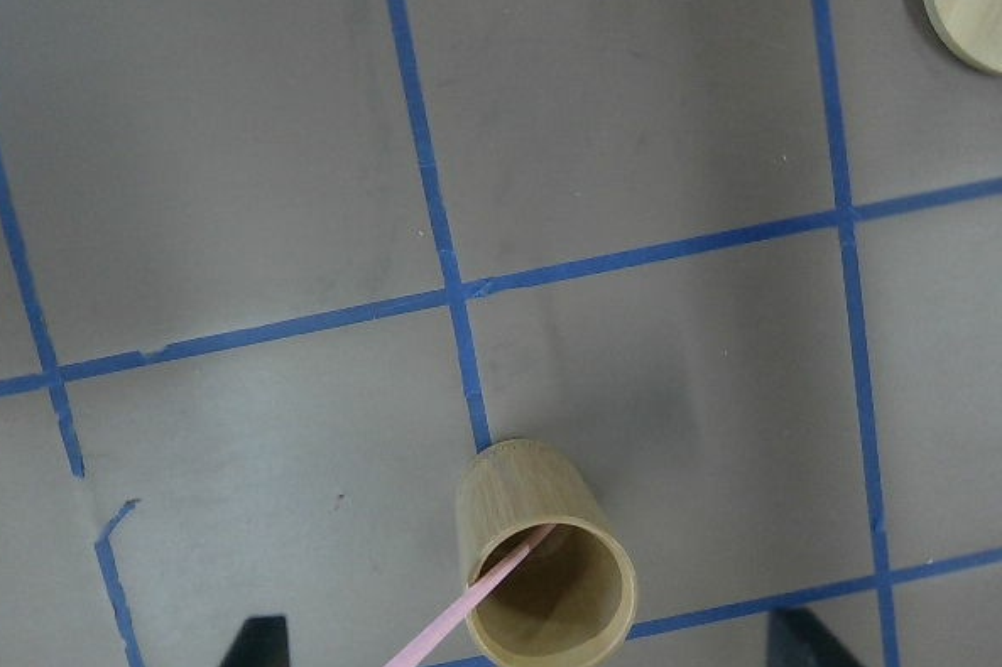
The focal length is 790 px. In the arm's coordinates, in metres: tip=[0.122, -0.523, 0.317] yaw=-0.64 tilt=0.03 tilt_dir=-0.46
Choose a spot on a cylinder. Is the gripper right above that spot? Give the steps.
Cylinder: pixel (556, 617)
Going straight down, the gripper lands at: (470, 385)
Gap right in the image: about 0.041 m
Gap up in the image: about -0.113 m
Image right, in the arm's axes = (cos(yaw), sin(yaw)) = (cos(-0.64), sin(-0.64)) = (0.802, -0.597)
Image up, in the arm's axes = (-sin(yaw), cos(yaw)) = (0.597, 0.802)
Move = gap right * image right + gap up * image up = 0.041 * (0.802, -0.597) + (-0.113) * (0.597, 0.802) = (-0.035, -0.115) m
Target = tip + move = (0.122, -0.523) + (-0.035, -0.115) = (0.087, -0.638) m
Length of the move = sqrt((-0.035)^2 + (-0.115)^2) = 0.120 m
Lined up (within 0.02 m)? 0.120 >= 0.02, so no
